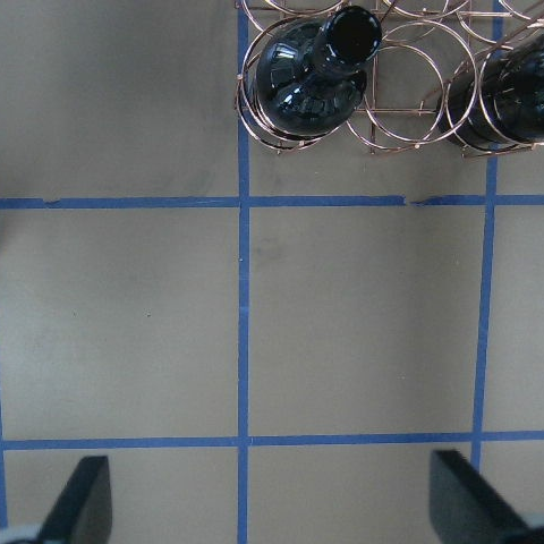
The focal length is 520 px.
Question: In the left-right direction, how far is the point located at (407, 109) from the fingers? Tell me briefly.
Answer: Around 15.6 cm right.

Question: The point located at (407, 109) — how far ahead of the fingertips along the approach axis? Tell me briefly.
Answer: Approx. 34.7 cm.

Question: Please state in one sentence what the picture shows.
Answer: The picture shows a grey surface marked with a grid of blue lines, with a copper-coloured wire rack holding dark bottles at the upper right.

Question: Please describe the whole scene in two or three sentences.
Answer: A plain grey surface is divided into rectangles by blue lines that resemble tape. At the upper right, a copper-coloured wire rack made of rings holds two dark, glossy bottles, one of which has its neck pointing up toward the camera. The blurred dark fingers of a gripper are visible at the bottom left and bottom right, and the central area of the grid is empty.

